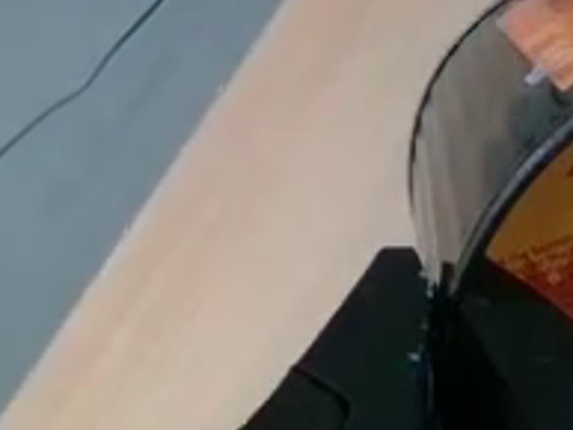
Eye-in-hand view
Q1. Depth to the spot at pixel (467,259), please.
A1. Approximately 9.3 cm.

Q2. does the spot at pixel (265,333) sit further than 20 cm away from the lens
A2. yes

Q3. How far does the spot at pixel (354,312) lie from the point of view of this shot?
A3. It's about 8.8 cm away.

Q4. Quick one: depth of the spot at pixel (390,25)?
A4. It's roughly 23.5 cm from the lens.

Q5. Can you tell how far the spot at pixel (161,363) is from the camera?
A5. Somewhere near 25.2 cm.

Q6. depth from camera for the spot at pixel (372,324)
A6. 8.4 cm or so.

Q7. Find the distance between the spot at pixel (354,312) and the spot at pixel (265,333).
A7. Roughly 15.5 cm.

